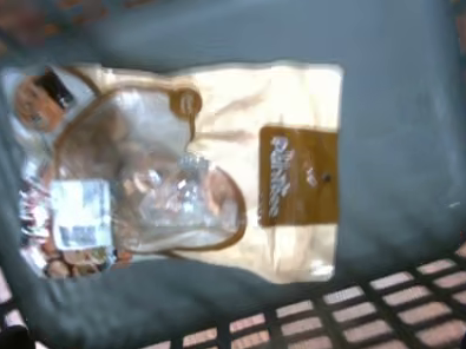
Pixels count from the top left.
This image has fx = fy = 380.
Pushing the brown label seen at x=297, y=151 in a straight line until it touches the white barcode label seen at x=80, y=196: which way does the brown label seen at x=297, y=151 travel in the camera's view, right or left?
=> Left.
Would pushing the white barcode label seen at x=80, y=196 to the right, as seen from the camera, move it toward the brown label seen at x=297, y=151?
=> Yes.
